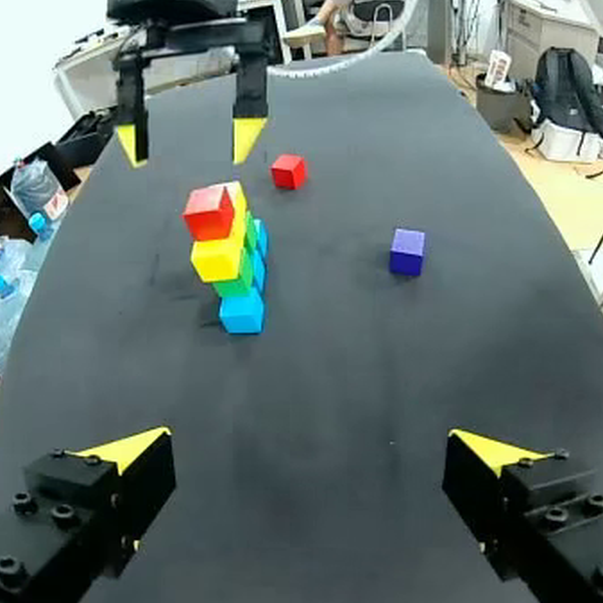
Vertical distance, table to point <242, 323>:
16 millimetres.
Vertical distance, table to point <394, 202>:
0 millimetres.
